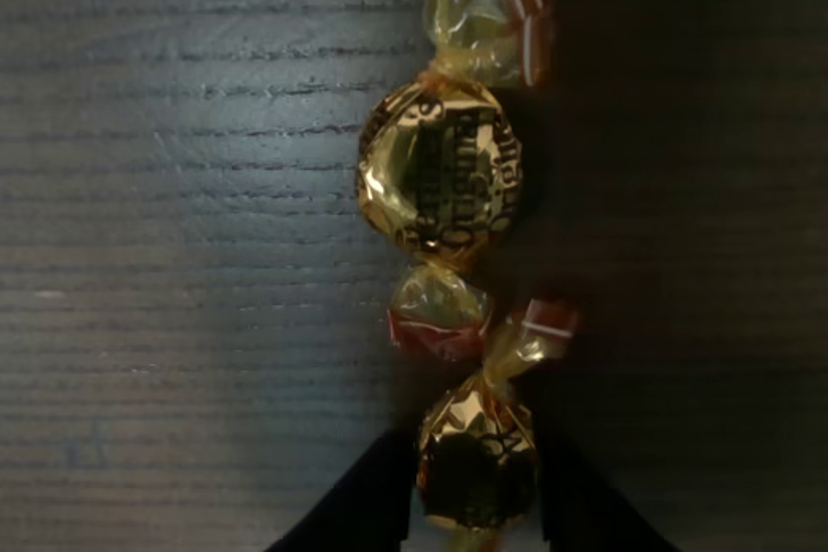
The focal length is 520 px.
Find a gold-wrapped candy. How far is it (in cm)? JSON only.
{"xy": [477, 439], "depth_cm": 7.8}
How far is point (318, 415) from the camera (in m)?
0.096
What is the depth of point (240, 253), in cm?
8.8
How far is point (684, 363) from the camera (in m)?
0.090
